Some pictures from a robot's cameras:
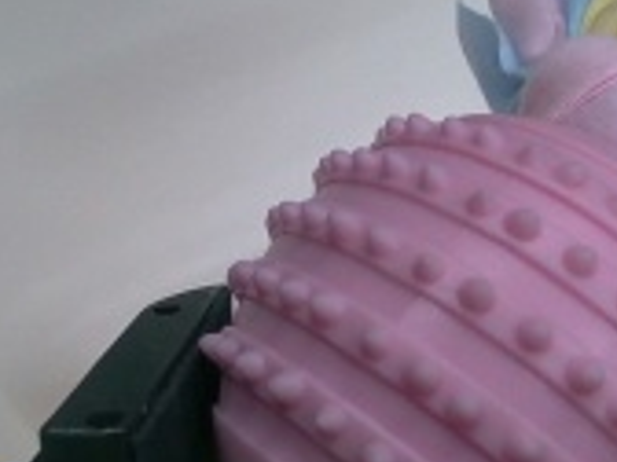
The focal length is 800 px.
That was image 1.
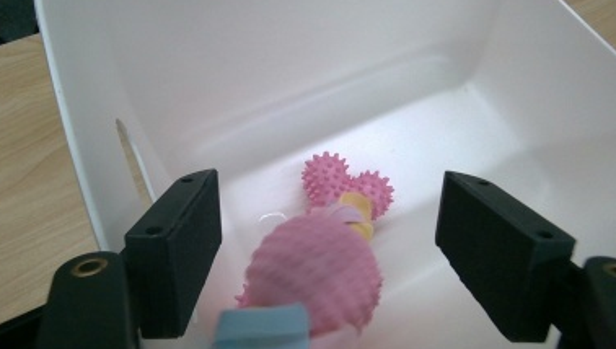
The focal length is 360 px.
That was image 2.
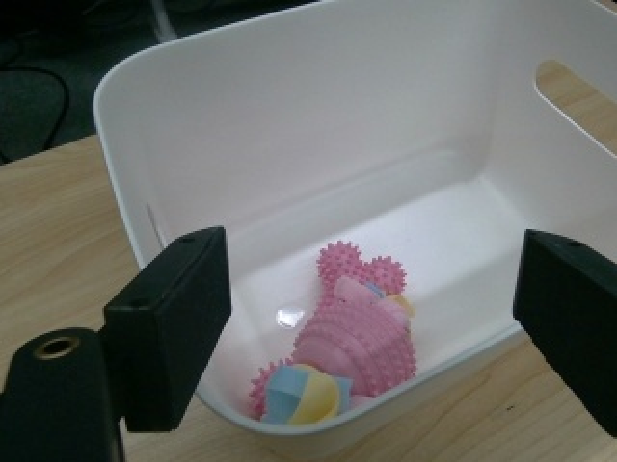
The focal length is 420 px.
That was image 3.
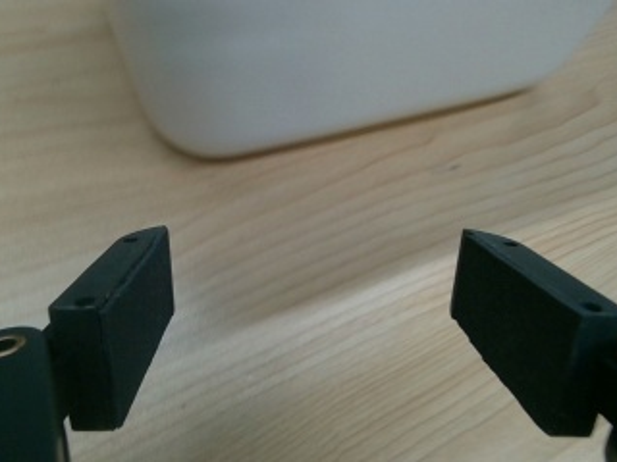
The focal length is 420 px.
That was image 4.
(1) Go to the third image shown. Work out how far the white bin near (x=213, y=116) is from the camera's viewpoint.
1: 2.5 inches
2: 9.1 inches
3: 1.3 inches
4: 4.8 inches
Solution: 2
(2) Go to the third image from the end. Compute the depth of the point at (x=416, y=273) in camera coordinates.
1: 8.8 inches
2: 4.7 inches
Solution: 1
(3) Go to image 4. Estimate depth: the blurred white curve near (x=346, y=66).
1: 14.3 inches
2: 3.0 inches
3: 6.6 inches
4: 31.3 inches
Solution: 3
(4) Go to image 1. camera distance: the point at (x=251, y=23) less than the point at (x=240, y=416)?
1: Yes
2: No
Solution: 2
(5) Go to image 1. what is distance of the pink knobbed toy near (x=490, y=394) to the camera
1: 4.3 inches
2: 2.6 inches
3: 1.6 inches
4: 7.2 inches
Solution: 2
